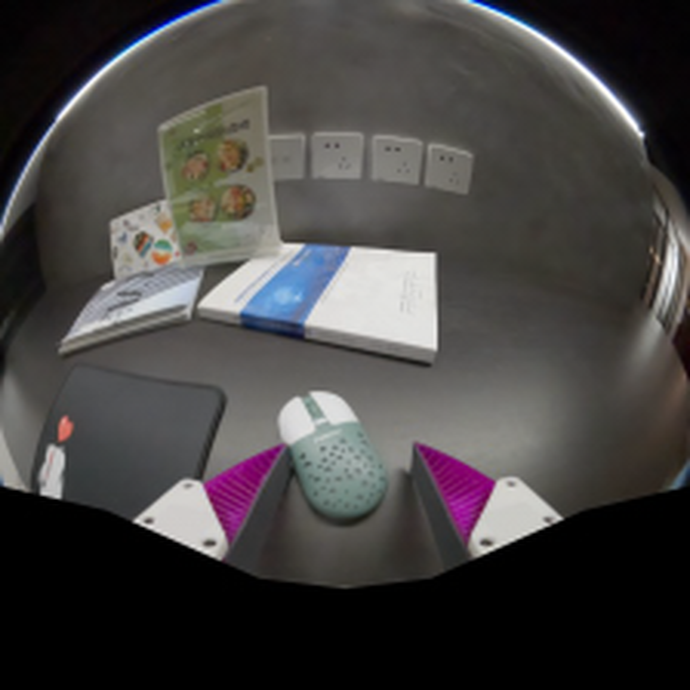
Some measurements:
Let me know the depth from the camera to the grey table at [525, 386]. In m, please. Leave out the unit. 0.286
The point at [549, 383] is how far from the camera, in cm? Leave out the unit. 28.8
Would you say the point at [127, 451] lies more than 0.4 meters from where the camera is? No.
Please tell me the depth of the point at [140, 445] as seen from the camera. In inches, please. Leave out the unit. 8.2
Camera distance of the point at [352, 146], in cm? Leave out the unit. 45.3
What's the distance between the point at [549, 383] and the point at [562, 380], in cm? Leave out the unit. 3.3
